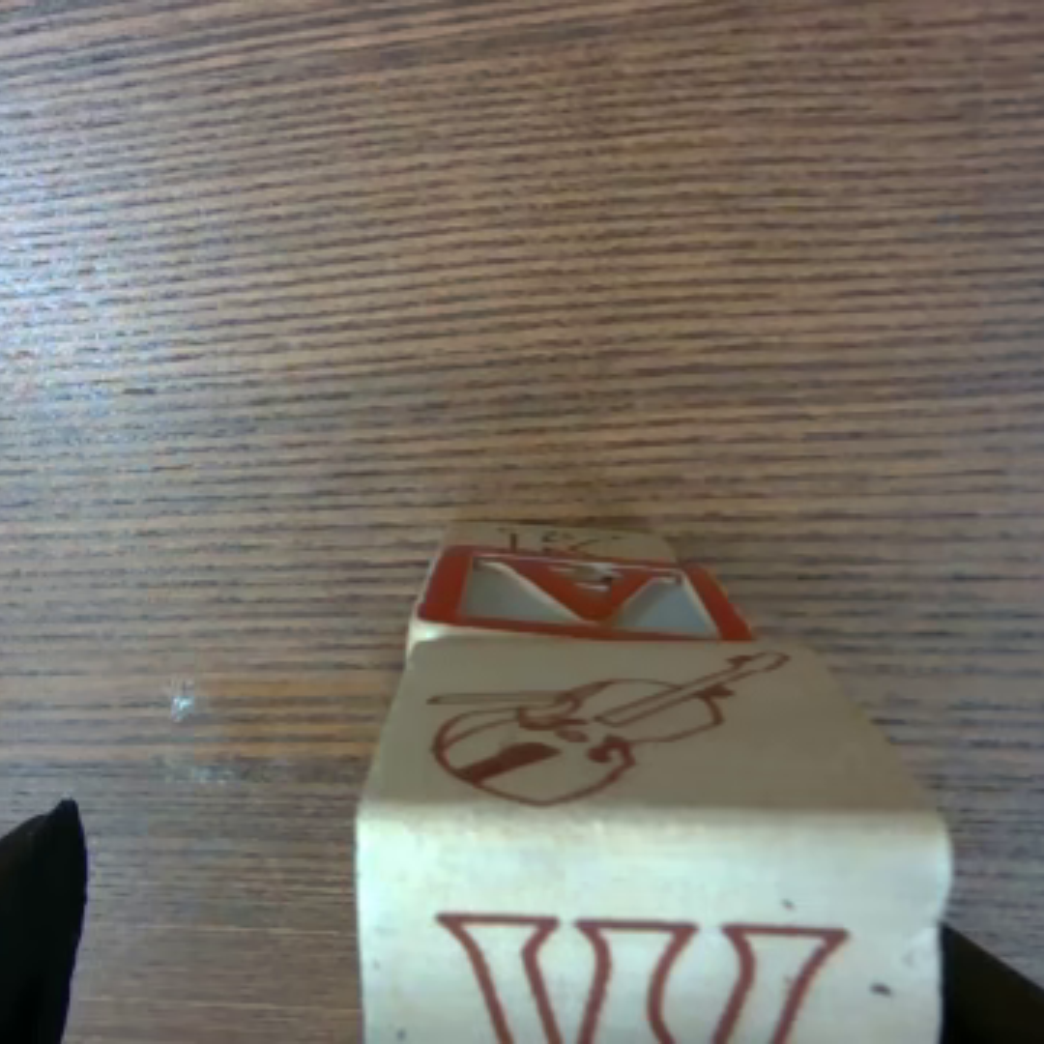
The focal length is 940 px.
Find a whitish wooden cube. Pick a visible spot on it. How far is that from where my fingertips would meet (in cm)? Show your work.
Where the fingertips would meet: at (415, 865), depth ~ 9.5 cm
Whitish wooden cube: at (653, 839), depth ~ 4.9 cm
Ahead = object depth - fingertip depth = 4.9 - 9.5 = -4.6 cm
Right of the fingertips ~ 1.3 cm
Down from the fingertips ~ -1.8 cm
Total distance = sqrt(ahead**2 + right**2 + down**2) = sqrt((-4.6)**2 + 1.3**2 + (-1.8)**2) = 5.1 cm
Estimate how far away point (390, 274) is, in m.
0.132
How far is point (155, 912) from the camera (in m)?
0.159
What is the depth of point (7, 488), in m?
0.147
